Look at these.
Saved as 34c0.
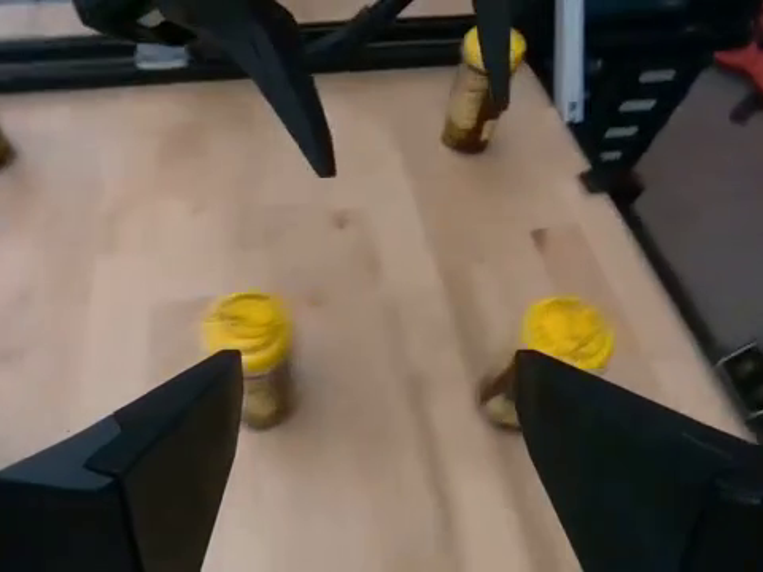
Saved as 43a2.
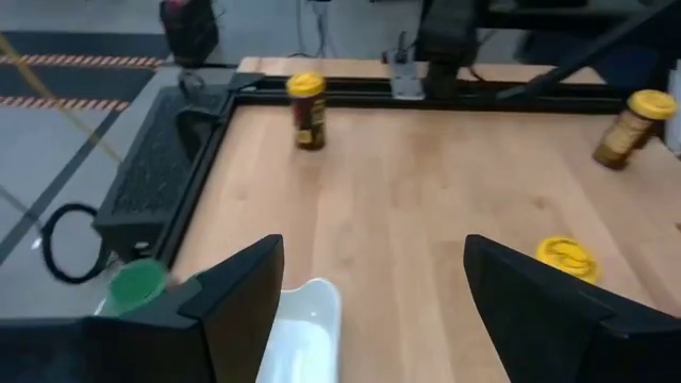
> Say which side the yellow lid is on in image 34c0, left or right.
right
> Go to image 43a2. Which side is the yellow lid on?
right
